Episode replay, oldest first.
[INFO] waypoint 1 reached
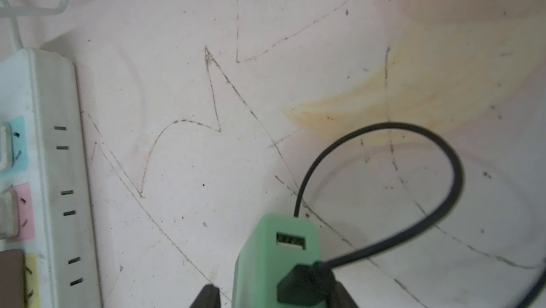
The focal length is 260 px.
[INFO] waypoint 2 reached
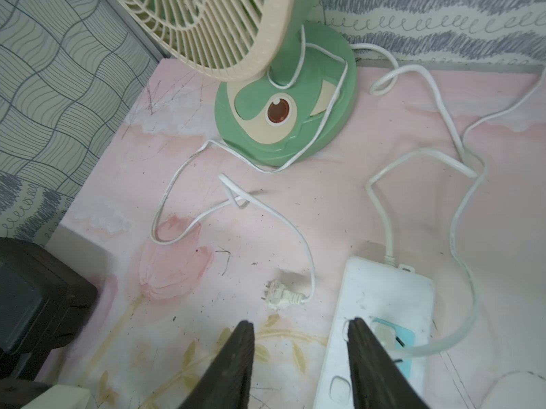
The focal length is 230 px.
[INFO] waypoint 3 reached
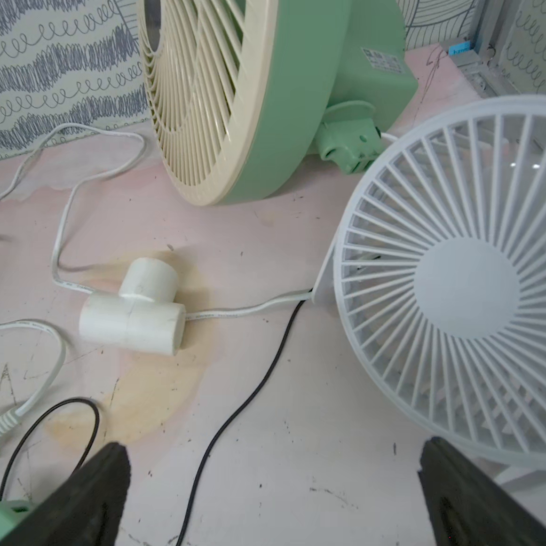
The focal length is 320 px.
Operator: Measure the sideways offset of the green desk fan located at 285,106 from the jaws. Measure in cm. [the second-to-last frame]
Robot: left by 1.9 centimeters
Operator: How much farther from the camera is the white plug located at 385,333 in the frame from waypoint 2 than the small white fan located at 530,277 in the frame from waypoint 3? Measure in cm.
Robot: 8.8 centimeters
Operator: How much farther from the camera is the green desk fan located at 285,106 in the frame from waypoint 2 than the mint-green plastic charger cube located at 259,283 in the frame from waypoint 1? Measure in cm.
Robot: 21.6 centimeters
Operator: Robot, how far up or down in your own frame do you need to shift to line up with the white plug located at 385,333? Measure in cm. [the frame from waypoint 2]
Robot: down by 9.1 centimeters
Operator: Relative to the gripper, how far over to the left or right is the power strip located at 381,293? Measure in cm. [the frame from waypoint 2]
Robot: right by 7.3 centimeters
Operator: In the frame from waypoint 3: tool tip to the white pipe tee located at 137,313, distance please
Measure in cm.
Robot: 13.9 centimeters
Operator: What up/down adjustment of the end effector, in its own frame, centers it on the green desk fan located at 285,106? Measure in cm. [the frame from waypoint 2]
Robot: up by 5.8 centimeters
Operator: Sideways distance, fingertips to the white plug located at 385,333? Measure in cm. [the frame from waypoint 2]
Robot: right by 7.2 centimeters
